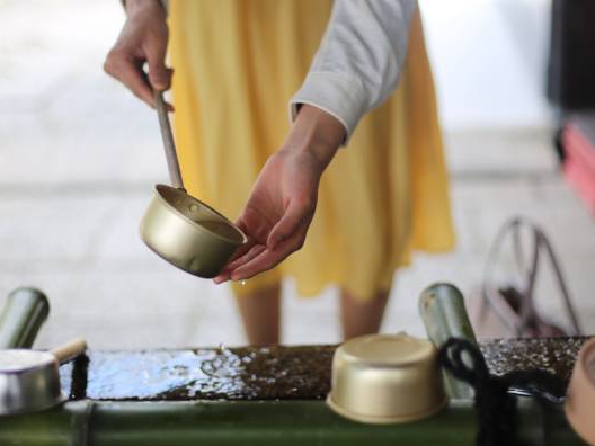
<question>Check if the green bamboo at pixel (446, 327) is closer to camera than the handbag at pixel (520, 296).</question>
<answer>yes</answer>
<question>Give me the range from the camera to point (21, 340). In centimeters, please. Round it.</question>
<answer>roughly 172 cm</answer>
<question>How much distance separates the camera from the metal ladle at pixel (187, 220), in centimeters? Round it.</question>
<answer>roughly 146 cm</answer>
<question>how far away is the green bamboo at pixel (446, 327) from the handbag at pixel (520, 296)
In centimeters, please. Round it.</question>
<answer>roughly 107 cm</answer>
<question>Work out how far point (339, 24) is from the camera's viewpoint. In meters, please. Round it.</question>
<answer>roughly 1.77 m</answer>
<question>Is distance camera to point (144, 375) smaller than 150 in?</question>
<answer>yes</answer>
